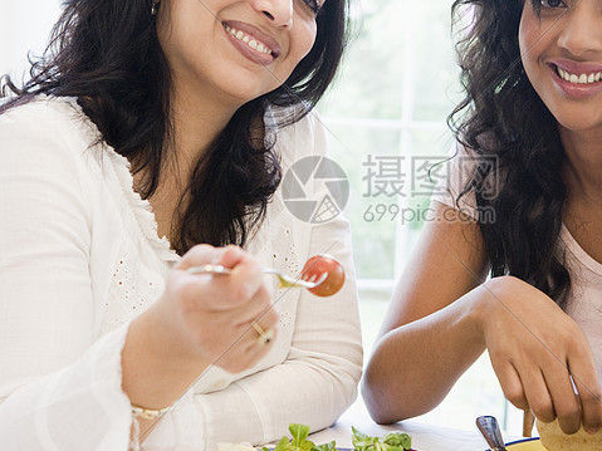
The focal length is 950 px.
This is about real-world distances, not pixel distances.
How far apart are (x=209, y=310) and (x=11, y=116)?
56cm

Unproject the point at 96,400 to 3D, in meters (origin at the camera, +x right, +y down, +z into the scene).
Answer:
(-0.17, 0.15, 0.84)

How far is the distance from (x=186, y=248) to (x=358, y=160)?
1500 mm

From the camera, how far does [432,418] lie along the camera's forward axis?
294cm

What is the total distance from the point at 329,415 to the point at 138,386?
51cm

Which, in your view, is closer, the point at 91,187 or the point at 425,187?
the point at 91,187

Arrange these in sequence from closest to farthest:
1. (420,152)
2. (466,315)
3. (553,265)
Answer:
(466,315) → (553,265) → (420,152)

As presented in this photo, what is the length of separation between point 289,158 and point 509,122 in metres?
0.39

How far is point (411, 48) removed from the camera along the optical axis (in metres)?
2.87

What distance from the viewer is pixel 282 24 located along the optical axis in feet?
4.32

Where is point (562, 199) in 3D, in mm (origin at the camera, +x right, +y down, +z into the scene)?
(445, -44, 1589)

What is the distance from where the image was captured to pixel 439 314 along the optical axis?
136 centimetres

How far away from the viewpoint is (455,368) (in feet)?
4.43

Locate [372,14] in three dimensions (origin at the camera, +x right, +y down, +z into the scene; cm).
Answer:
(22, -64, 284)

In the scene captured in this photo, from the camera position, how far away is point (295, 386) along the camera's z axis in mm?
1265

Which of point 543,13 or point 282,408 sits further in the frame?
point 543,13

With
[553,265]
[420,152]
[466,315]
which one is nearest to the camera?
[466,315]

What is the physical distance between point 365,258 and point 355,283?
4.72 ft

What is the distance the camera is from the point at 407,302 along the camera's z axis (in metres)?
1.55

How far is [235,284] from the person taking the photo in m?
0.72

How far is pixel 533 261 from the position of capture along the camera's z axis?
5.14 ft

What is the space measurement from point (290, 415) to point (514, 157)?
25.6 inches

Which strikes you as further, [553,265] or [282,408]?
[553,265]
